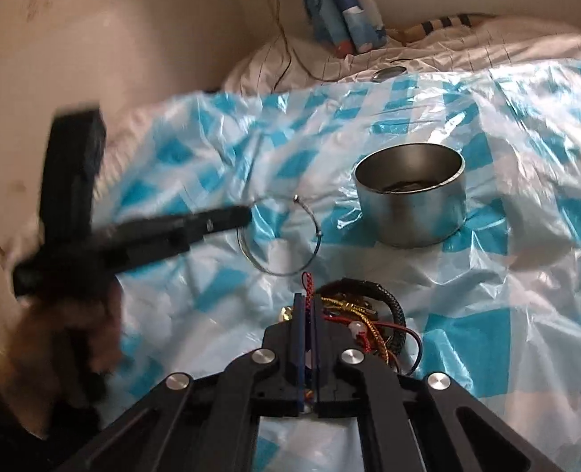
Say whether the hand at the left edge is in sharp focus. No, the hand at the left edge is blurry.
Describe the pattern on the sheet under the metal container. It has a pattern of blue and white checks.
What's the depth to point column 107, row 185 in centimeters? Reply in plain English. 35 centimetres, roughly.
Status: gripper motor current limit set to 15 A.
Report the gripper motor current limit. The gripper motor current limit is 15 A.
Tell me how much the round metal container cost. I can't tell what the metal container cost from a photo.
